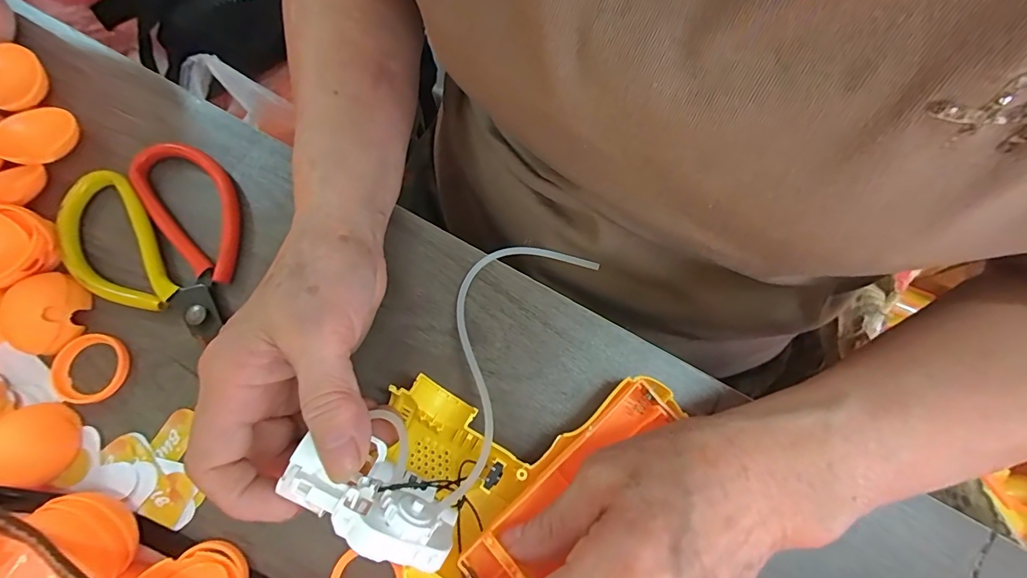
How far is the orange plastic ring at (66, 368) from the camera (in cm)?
23.3
